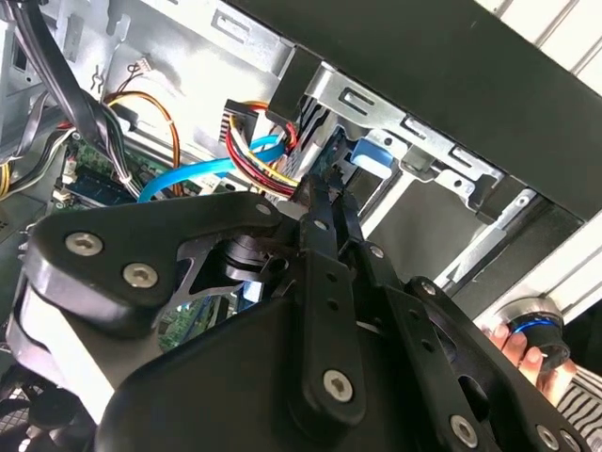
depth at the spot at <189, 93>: 291 mm
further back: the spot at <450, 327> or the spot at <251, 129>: the spot at <251, 129>
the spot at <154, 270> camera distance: 73 mm
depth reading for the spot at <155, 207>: 89 mm
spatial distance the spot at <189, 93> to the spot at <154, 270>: 251 mm
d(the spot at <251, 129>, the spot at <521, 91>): 108 mm
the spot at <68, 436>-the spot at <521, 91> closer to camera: the spot at <521, 91>
